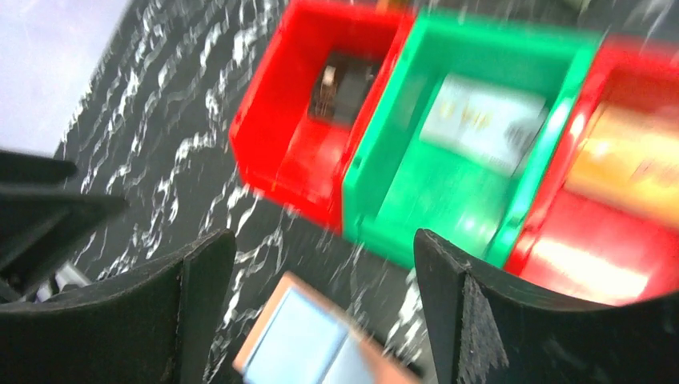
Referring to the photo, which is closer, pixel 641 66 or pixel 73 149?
pixel 641 66

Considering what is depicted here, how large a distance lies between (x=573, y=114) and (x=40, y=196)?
0.31m

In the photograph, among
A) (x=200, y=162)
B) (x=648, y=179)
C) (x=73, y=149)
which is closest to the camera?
(x=648, y=179)

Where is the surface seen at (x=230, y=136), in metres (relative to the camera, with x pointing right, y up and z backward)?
(-0.098, 0.053, -0.308)

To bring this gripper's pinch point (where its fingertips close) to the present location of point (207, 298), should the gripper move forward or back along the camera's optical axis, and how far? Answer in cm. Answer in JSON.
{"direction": "back", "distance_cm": 3.0}

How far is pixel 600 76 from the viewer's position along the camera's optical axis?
0.673ft

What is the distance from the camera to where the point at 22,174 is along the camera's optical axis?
26.0 centimetres

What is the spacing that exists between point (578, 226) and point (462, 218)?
8.4 centimetres

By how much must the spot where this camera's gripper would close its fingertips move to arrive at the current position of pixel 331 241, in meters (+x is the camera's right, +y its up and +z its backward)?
(-0.001, -0.026, -0.186)

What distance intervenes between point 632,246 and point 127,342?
0.31m

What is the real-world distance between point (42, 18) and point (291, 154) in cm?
42.9

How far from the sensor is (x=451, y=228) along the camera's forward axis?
29.4 cm

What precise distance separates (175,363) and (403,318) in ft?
0.76

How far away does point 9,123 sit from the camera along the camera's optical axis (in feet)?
1.61

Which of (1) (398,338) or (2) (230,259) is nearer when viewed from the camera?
(2) (230,259)

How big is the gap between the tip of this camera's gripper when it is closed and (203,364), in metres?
0.06

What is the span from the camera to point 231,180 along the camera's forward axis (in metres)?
0.40

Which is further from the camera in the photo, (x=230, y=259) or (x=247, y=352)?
(x=247, y=352)

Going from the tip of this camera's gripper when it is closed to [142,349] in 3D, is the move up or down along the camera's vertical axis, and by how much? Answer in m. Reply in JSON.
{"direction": "down", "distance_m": 0.018}

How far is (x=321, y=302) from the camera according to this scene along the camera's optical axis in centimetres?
32.7

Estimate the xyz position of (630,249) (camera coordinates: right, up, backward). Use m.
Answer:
(0.209, -0.039, -0.247)

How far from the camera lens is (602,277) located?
0.25 metres

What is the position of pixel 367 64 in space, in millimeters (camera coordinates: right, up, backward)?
(27, 128, -338)

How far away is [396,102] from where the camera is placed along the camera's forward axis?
26.2 centimetres

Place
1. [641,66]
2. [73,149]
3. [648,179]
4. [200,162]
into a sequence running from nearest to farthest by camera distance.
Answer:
[641,66]
[648,179]
[200,162]
[73,149]

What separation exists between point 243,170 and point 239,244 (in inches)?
3.51

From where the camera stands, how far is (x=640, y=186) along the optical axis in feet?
0.78
